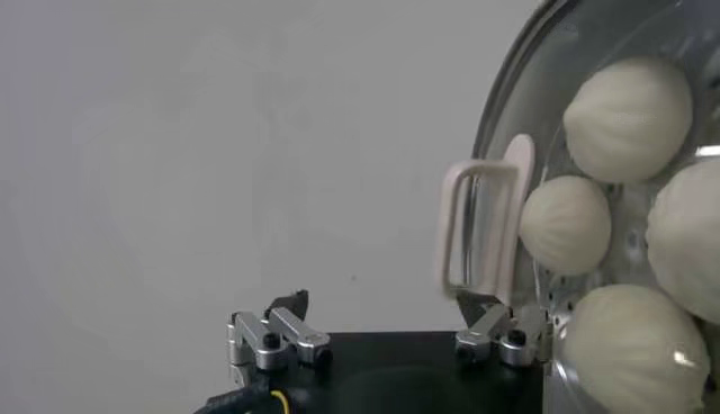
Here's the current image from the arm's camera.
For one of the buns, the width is 3 in.
